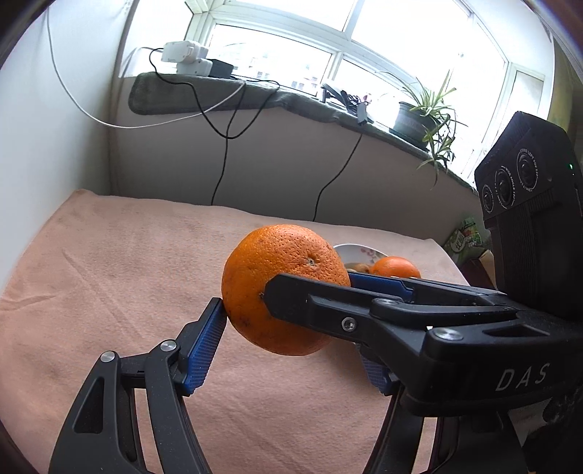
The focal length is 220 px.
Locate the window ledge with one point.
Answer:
(204, 95)

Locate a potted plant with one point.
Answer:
(419,117)

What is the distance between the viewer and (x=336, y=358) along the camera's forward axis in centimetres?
20.1

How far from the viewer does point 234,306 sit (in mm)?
102

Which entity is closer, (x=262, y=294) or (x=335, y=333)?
(x=335, y=333)

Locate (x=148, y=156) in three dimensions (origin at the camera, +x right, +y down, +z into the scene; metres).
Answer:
(-0.287, -0.177, 0.374)

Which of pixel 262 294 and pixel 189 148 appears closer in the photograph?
pixel 262 294

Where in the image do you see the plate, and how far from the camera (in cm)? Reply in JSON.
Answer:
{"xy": [350, 252], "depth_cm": 30.6}

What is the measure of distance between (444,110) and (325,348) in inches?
28.23

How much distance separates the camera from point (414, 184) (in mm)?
562

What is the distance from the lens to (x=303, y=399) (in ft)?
0.52

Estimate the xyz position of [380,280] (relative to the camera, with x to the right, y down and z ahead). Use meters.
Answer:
(0.058, 0.024, 0.129)

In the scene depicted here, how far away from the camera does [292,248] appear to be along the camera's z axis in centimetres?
10.7

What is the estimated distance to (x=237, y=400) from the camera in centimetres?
14.4

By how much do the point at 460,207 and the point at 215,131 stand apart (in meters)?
0.87

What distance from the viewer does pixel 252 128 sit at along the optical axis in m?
0.39

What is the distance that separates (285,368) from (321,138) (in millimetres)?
421

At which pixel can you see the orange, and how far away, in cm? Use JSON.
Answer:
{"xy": [277, 263], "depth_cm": 10.3}

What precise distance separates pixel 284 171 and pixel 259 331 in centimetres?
40.9

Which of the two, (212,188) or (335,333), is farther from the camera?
(212,188)

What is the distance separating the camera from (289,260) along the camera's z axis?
0.10 meters

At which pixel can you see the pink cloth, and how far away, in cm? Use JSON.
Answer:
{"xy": [128, 274], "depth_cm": 19.8}
